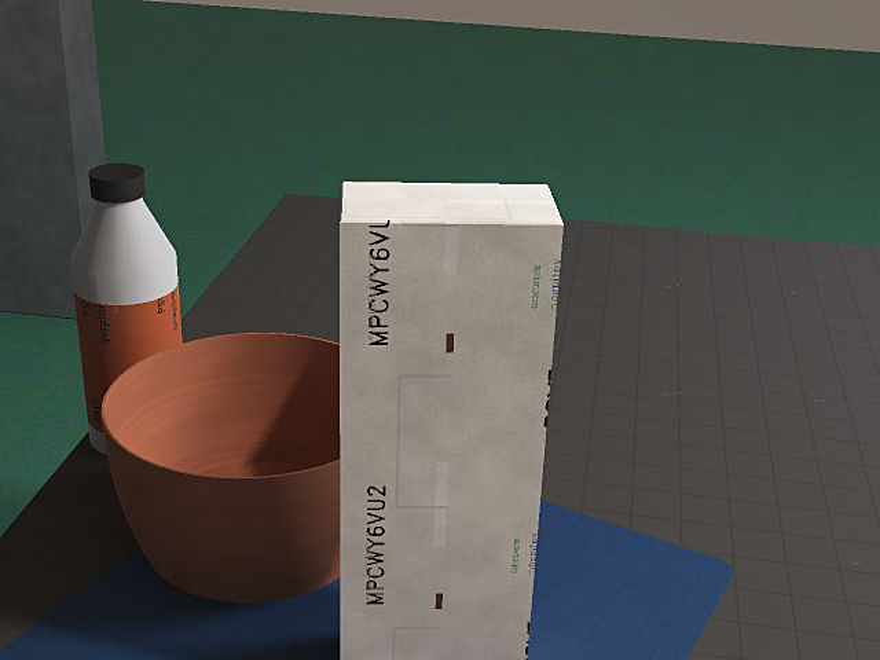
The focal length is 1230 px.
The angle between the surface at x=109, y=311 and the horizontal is 90 degrees.
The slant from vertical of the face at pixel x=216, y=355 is 2 degrees.
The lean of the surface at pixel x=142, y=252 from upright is 26 degrees.
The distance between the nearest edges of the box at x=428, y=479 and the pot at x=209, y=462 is 2.1 cm.
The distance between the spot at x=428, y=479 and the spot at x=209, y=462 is 24.2 cm.
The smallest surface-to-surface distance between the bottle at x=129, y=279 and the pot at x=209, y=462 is 2.7 cm.
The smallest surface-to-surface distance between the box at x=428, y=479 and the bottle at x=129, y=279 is 19.9 cm.
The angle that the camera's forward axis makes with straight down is 64 degrees.
